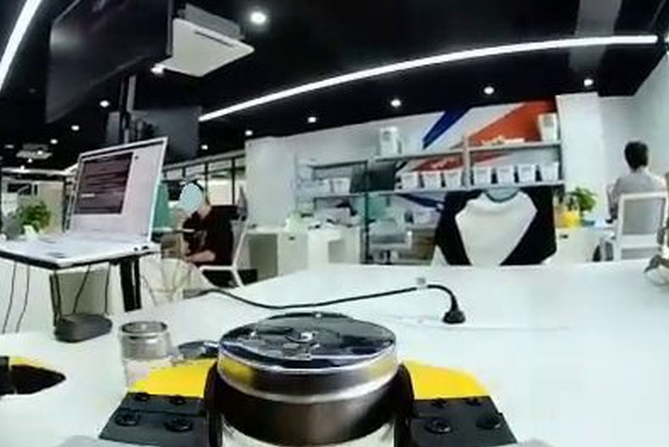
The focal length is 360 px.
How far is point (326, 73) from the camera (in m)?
4.58
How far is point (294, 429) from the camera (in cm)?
7.7
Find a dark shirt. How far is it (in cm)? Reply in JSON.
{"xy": [213, 230], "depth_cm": 246.8}
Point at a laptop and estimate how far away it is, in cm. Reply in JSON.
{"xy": [118, 179], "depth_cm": 77.8}
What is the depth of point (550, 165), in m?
4.00
